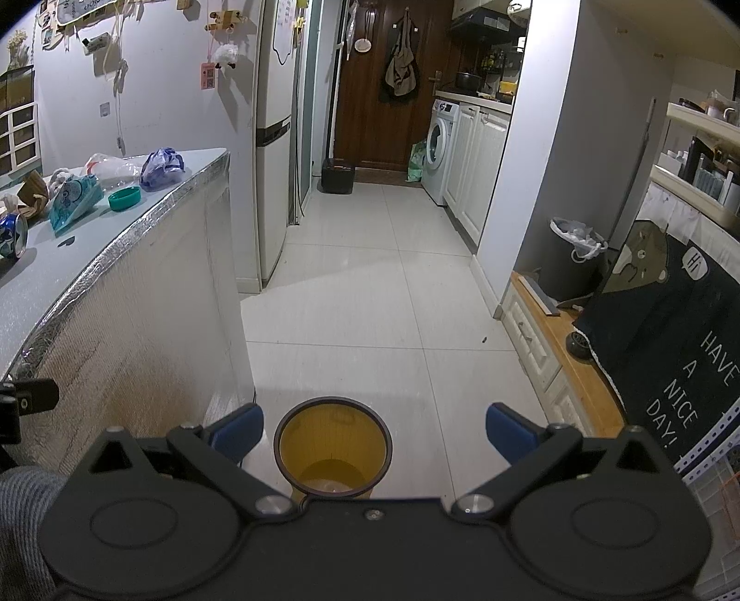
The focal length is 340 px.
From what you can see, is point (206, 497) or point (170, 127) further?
point (170, 127)

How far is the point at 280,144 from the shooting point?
4.454 ft

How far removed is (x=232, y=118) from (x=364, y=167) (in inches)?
89.84

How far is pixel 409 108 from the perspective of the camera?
2.773m

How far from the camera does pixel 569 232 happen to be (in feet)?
3.716

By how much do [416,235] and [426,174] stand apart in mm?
1030

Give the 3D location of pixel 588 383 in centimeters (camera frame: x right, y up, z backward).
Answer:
(65.1, -19.3, -91.6)

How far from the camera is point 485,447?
3.301 ft

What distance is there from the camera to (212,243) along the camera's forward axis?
0.578 meters

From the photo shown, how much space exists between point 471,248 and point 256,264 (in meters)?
1.267

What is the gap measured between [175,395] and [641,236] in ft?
3.857

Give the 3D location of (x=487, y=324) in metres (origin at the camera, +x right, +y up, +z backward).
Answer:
(0.487, -0.015, -1.497)

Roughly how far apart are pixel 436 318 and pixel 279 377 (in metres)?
0.720

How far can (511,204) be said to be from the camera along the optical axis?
139.3 centimetres

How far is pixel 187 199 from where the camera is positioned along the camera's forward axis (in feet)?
1.439

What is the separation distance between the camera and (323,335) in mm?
1325

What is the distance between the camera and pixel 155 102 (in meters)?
0.883

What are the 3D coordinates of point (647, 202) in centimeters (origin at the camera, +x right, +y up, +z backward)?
(77.2, 34.3, -72.2)

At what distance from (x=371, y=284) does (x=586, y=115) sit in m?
1.217

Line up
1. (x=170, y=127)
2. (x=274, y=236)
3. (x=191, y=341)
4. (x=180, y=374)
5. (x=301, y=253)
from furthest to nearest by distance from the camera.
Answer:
(x=301, y=253) → (x=274, y=236) → (x=170, y=127) → (x=191, y=341) → (x=180, y=374)

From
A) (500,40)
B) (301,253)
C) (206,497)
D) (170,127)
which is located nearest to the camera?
(206,497)

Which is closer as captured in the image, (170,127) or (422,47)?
(170,127)
